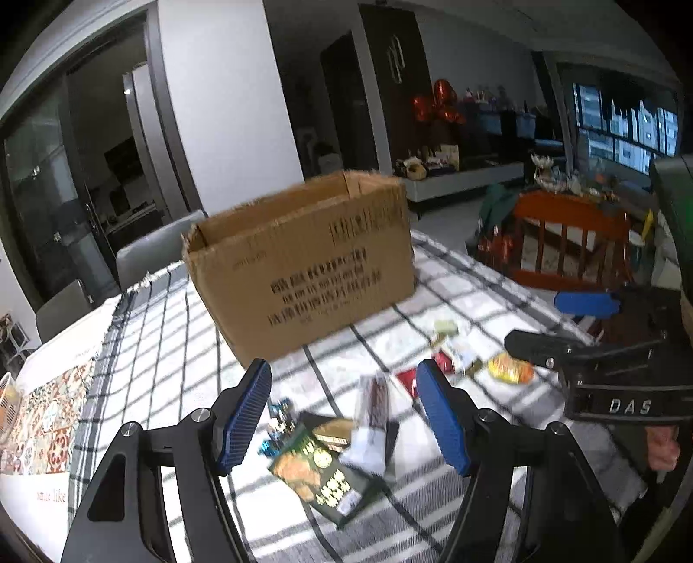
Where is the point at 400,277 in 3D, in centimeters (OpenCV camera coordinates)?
(6.9, -2.1, 31.4)

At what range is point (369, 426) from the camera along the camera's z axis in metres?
0.19

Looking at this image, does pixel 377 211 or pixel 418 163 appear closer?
pixel 377 211

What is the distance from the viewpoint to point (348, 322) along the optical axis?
0.31 metres

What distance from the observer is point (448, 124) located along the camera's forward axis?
2193mm

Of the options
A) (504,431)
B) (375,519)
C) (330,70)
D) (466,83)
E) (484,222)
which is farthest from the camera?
(330,70)

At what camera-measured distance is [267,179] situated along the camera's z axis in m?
1.34

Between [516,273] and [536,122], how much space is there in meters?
4.05

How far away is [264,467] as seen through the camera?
19.2 centimetres

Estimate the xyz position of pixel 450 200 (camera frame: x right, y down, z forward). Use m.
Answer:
(1.135, -0.993, 2.531)

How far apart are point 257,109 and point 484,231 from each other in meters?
1.29

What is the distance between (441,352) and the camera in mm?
241

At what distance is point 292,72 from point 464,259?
148.69 inches

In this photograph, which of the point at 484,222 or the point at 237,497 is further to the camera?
the point at 484,222

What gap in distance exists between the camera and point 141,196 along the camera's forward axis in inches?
103.41

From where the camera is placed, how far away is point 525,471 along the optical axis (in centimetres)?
13.8

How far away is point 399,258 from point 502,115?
3.63 metres

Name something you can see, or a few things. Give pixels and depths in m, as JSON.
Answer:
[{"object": "pale wrapped bar", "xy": [373, 422], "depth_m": 0.190}, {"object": "dark green snack packet", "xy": [323, 470], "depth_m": 0.169}]
